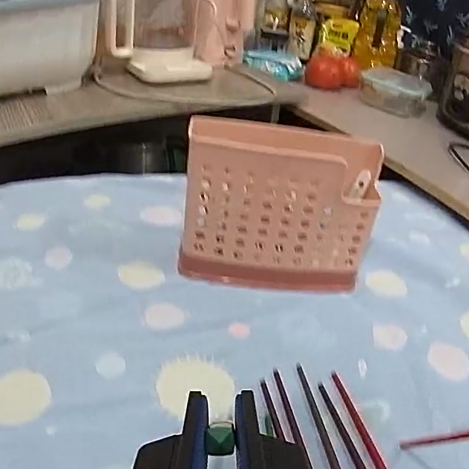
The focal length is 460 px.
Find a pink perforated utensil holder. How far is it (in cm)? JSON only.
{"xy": [280, 216], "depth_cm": 41.3}
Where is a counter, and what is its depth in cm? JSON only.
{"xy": [443, 153], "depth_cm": 76.6}
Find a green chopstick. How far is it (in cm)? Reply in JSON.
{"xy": [220, 440], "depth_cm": 12.4}
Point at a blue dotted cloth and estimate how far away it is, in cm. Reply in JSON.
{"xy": [72, 323], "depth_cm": 39.1}
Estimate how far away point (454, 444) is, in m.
0.328
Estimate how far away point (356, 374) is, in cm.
38.0
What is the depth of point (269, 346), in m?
0.396
